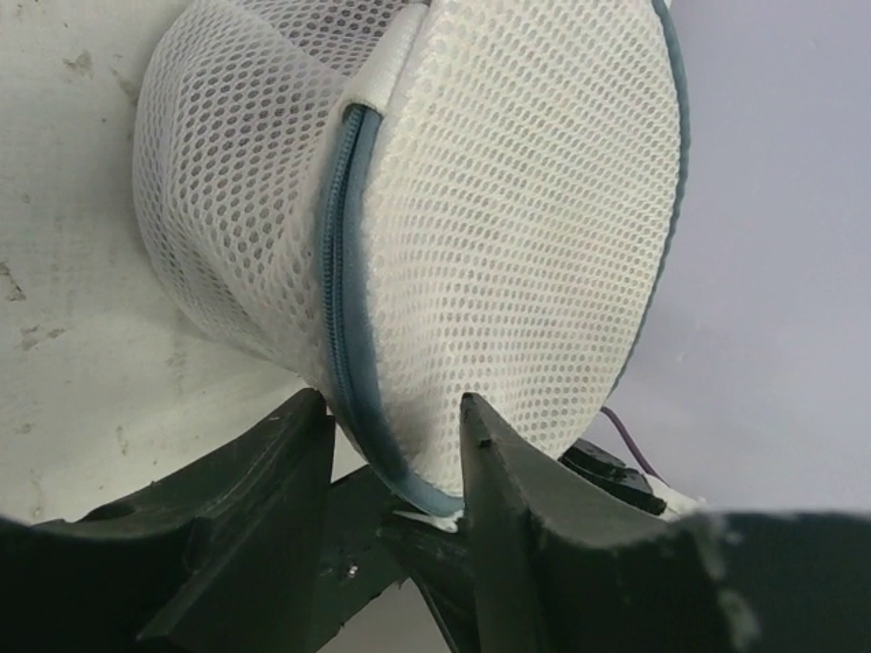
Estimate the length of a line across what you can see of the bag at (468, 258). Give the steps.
Real span ≈ 19.1 cm
Opposite edges: (152, 258), (662, 258)
Span in pixels = 662 - 152 = 510 px
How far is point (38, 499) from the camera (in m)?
0.214
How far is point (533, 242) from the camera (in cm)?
18.3
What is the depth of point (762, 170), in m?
0.635
